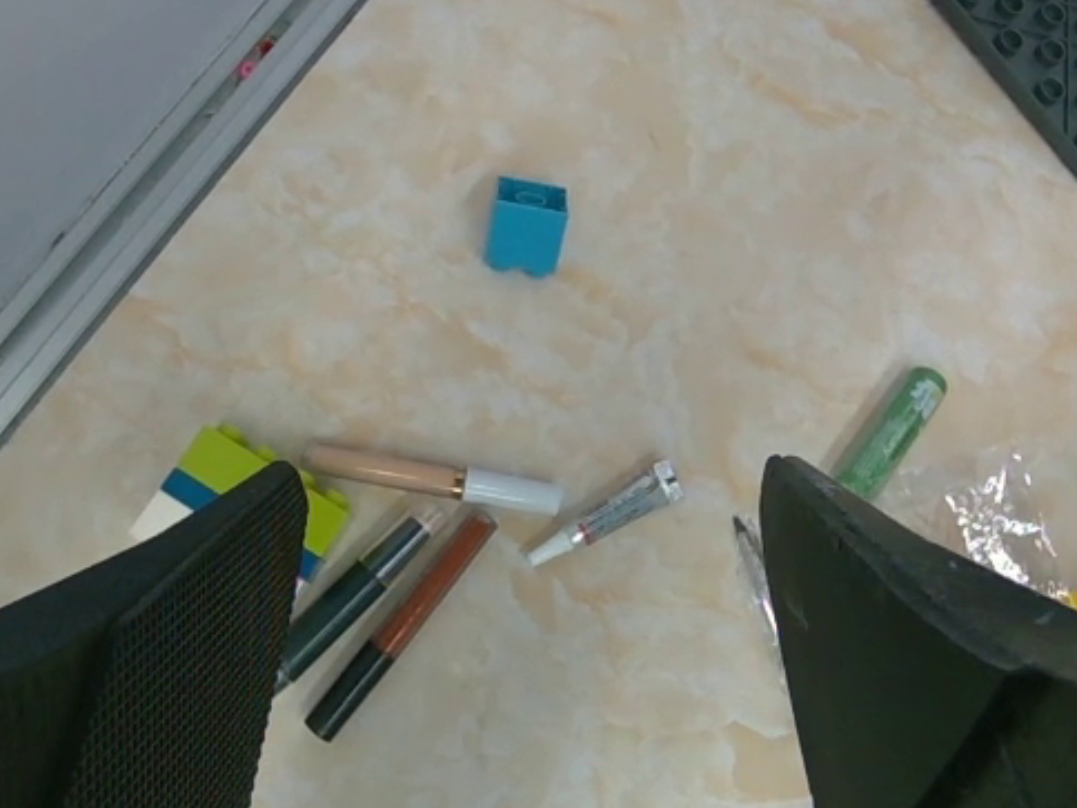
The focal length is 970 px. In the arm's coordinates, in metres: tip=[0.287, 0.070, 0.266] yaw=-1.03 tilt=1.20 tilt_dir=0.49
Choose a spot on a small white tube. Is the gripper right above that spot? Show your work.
Small white tube: pixel (650, 490)
Going straight down, the gripper lands at: (442, 599)
Offset right in the image ≈ 0.084 m
Offset up in the image ≈ 0.045 m
Image right, in the arm's axes = (cos(yaw), sin(yaw)) = (cos(-1.03), sin(-1.03)) = (0.515, -0.857)
Image up, in the arm's axes = (-sin(yaw), cos(yaw)) = (0.857, 0.515)
Move = offset right × image right + offset up × image up = 0.084 × (0.515, -0.857) + 0.045 × (0.857, 0.515) = (0.082, -0.049) m
Target = tip + move = (0.287, 0.070) + (0.082, -0.049) = (0.369, 0.021) m
Distance to move = √(0.082² + (-0.049)²) = 0.096 m
Lined up (within 0.02 m)? 0.096 ≥ 0.02, so no
